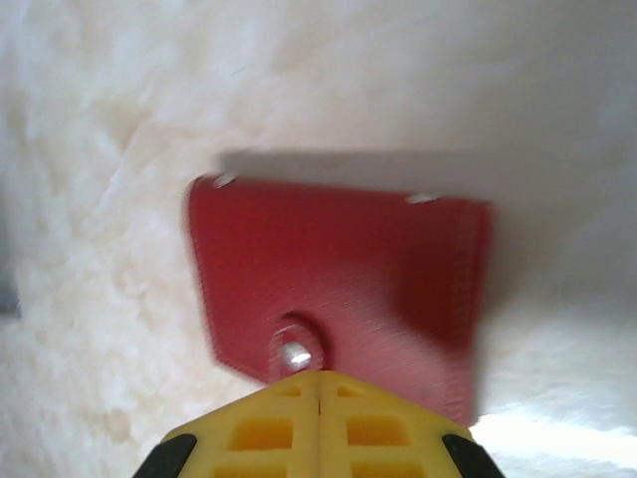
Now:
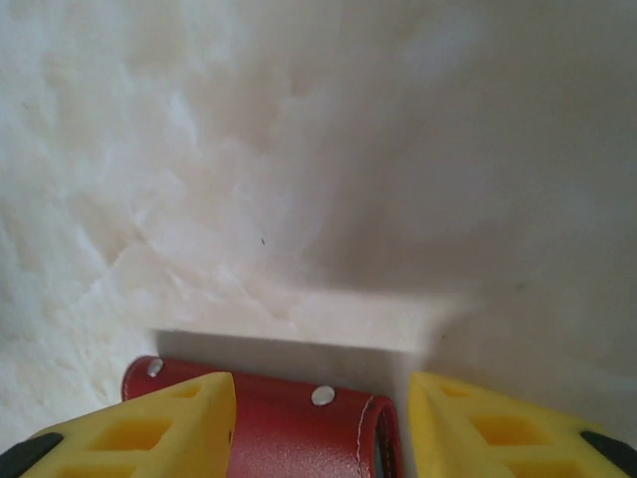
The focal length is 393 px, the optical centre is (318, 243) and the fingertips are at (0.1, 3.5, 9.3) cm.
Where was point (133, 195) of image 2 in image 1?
[140, 77]
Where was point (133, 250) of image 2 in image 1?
[142, 129]
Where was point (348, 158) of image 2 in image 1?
out of view
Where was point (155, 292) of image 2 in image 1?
[160, 160]
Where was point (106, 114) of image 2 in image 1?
[116, 13]
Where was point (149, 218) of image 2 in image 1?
[153, 93]
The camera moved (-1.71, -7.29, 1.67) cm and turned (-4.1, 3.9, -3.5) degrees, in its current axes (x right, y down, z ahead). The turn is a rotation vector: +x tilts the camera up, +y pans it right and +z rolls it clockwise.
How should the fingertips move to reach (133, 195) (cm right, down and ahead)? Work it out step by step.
In image 1: (140, 77)
Lens distortion: small
With the camera's turn undone = (140, 77) rotated by (4.1, -3.9, 3.5) degrees = (112, 24)
Disparity in y = 24 − 195 = -171 px
Pixels from centre = 24 − 243 = -219 px
Depth = (focal length × move down − pixels from centre × move ahead) ÷ disparity = (393 × (-7.29) − (-219) × 1.67) ÷ (-171) = (-2864.97 − (-365.73)) ÷ (-171) = -2499.24 ÷ (-171) = 14.6 cm
Right of the camera = (x − centre x) × depth ÷ focal length = (133 − 318) × 14.6 ÷ 393 = -6.9 cm
Down from the camera = (y − centre y) × depth ÷ focal length = (195 − 243) × 14.6 ÷ 393 = -1.8 cm
Offset = (right, down, depth) − fingertips = (-6.9, -1.8, 14.6) − (0.1, 3.5, 9.3) = (-7.0, -5.3, 5.3) cm
Between the fingers? no
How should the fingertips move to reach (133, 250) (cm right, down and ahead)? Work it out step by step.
In image 1: (142, 129)
Lens distortion: small
With the camera's turn undone = (142, 129) rotated by (4.1, -3.9, 3.5) degrees = (113, 81)
Disparity in y = 81 − 250 = -169 px
Pixels from centre = 81 − 243 = -162 px
Depth = (focal length × move down − pixels from centre × move ahead) ÷ disparity = (393 × (-7.29) − (-162) × 1.67) ÷ (-169) = (-2864.97 − (-270.54)) ÷ (-169) = -2594.43 ÷ (-169) = 15.4 cm
Right of the camera = (x − centre x) × depth ÷ focal length = (133 − 318) × 15.4 ÷ 393 = -7.2 cm
Down from the camera = (y − centre y) × depth ÷ focal length = (250 − 243) × 15.4 ÷ 393 = 0.3 cm
Offset = (right, down, depth) − fingertips = (-7.2, 0.3, 15.4) − (0.1, 3.5, 9.3) = (-7.3, -3.2, 6.1) cm
Between the fingers? no
